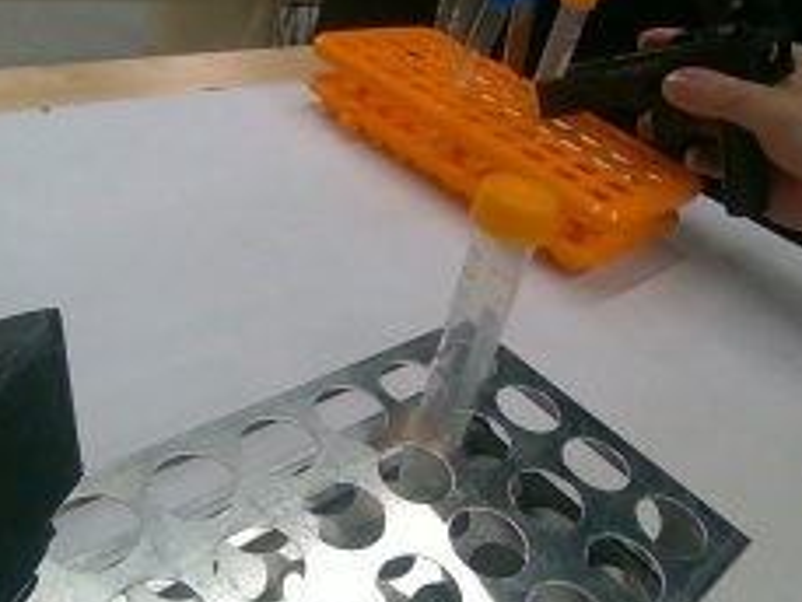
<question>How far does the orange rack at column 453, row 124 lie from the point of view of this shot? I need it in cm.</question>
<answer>44.2 cm</answer>
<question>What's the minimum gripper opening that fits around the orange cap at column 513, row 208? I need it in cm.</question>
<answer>2.1 cm</answer>
